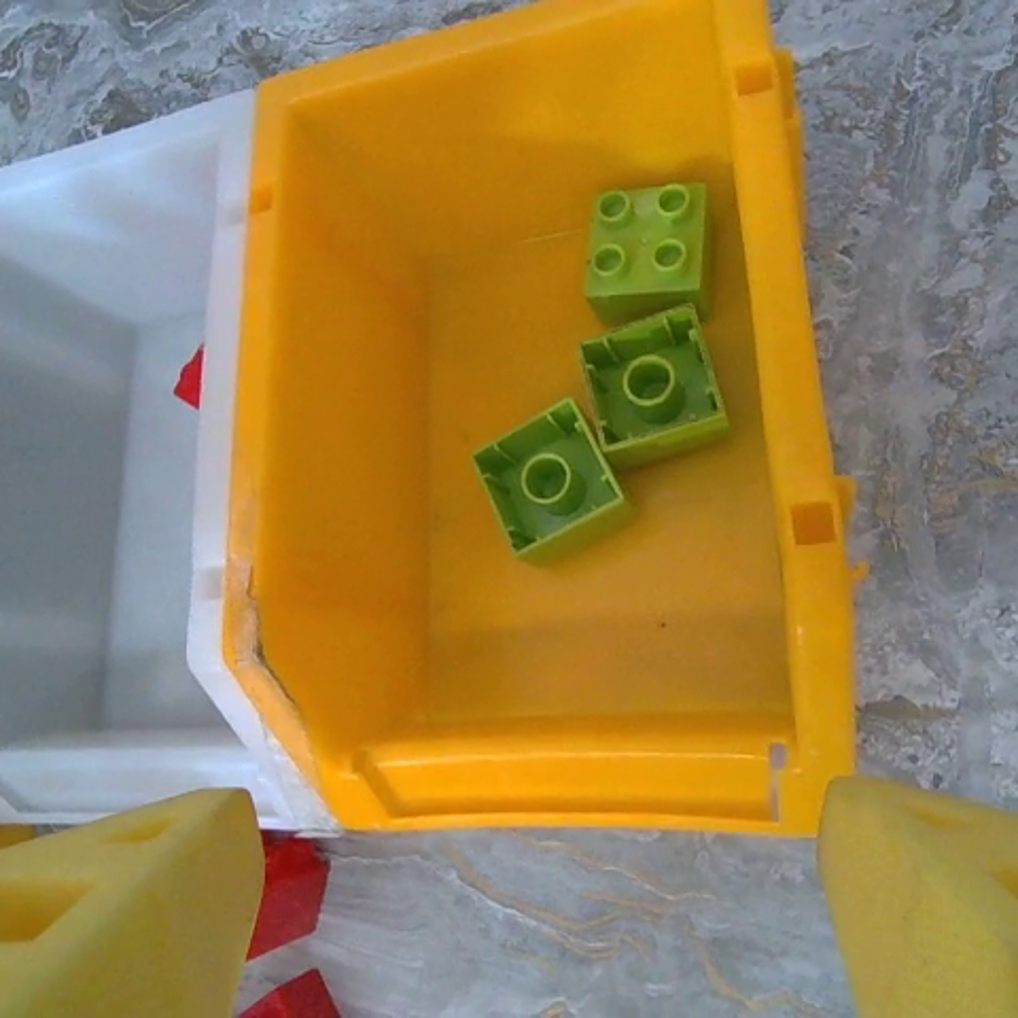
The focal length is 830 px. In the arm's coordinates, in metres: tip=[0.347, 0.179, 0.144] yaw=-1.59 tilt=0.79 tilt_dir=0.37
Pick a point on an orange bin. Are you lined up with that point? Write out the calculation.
Orange bin: pixel (792, 384)
Where the gripper would land if lowered vertically: (686, 784)
Error right in the image ≈ 0.031 m
Error up in the image ≈ 0.069 m
Image right, in the arm's axes = (cos(yaw), sin(yaw)) = (cos(-1.59), sin(-1.59)) = (-0.019, -1.000)
Image up, in the arm's axes = (-sin(yaw), cos(yaw)) = (1.000, -0.019)
Move = error right · image right + error up · image up = 0.031 · (-0.019, -1.000) + 0.069 · (1.000, -0.019) = (0.068, -0.032) m
New position = tip + move = (0.347, 0.179) + (0.068, -0.032) = (0.415, 0.147) m
Distance to move = √(0.068² + (-0.032)²) = 0.075 m
Lined up (within 0.02 m)? 0.075 ≥ 0.02, so no
